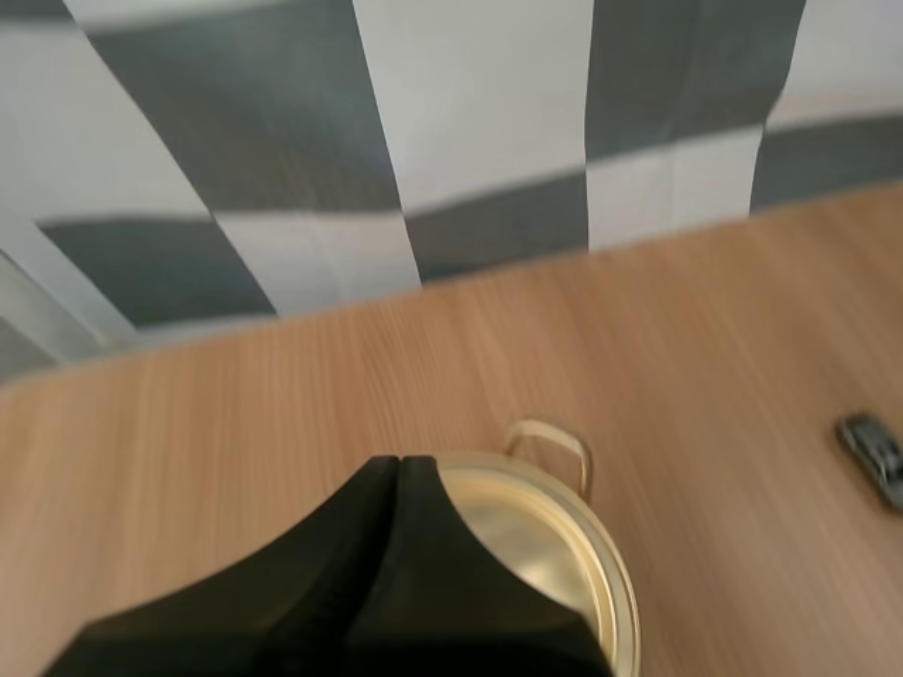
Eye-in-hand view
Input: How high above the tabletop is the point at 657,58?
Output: approx. 15.4 cm
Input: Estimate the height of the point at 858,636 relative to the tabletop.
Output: approx. 0.0 cm
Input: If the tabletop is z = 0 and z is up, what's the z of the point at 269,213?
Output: approx. 8.8 cm
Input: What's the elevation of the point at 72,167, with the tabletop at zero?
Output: approx. 14.9 cm
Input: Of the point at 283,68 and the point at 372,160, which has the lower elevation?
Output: the point at 372,160
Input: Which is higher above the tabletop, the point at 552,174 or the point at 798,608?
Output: the point at 552,174
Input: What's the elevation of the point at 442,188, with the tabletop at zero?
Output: approx. 8.8 cm
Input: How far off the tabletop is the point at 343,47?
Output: approx. 20.1 cm
